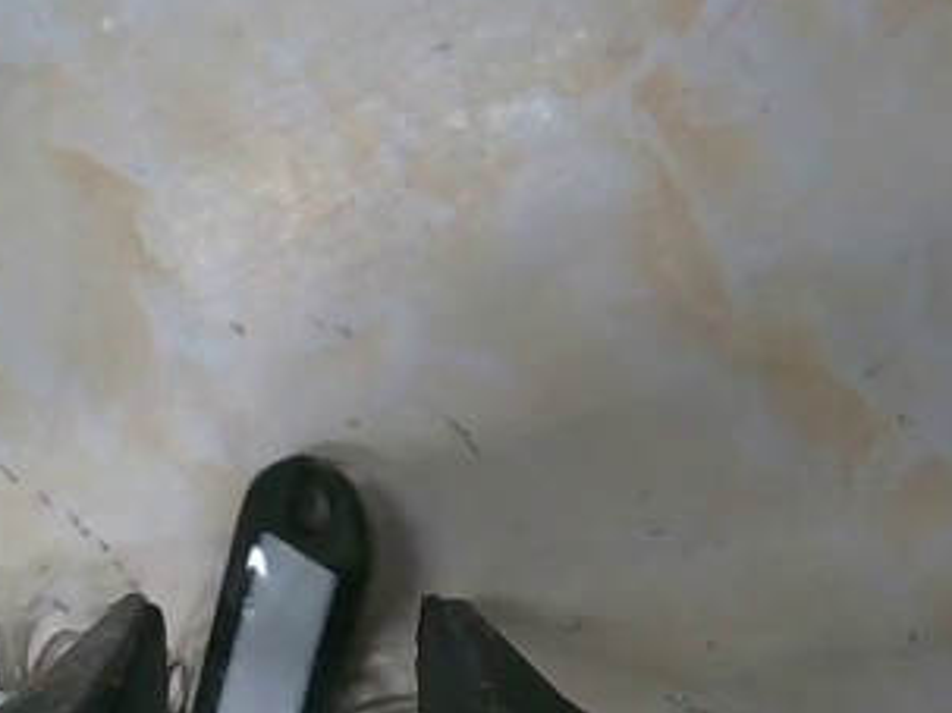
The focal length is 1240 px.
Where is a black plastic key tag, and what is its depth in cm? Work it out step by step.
Position in the image: (300, 563)
Edge pixels: (215, 621), (347, 652)
Apparent size = sqrt((347 - 215)**2 + (652 - 621)**2) = 136 px
Actual size ~ 1.8 cm
Distance from the camera = focal length * actual size / apparent size = 1240 * 1.8 / 136 = 16.4 cm
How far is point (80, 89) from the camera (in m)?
0.150
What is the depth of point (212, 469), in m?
0.160
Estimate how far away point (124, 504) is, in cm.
16.5
